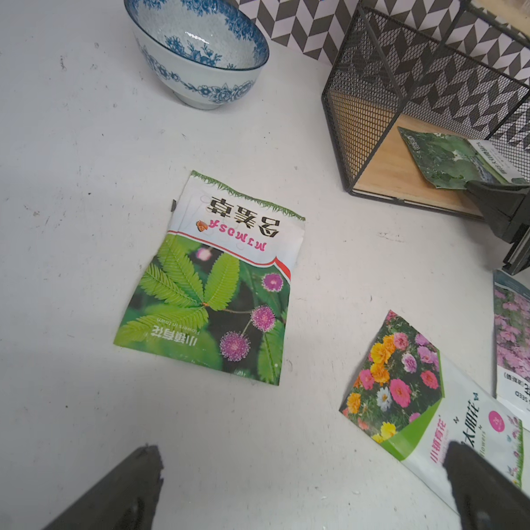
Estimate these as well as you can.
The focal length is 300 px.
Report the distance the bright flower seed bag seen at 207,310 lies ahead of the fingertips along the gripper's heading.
roughly 0.112 m
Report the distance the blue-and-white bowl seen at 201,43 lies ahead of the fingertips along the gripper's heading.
roughly 0.306 m
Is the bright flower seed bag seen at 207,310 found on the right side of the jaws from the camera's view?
no
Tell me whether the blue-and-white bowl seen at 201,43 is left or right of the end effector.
left
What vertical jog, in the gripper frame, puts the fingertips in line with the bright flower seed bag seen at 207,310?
0.025 m down
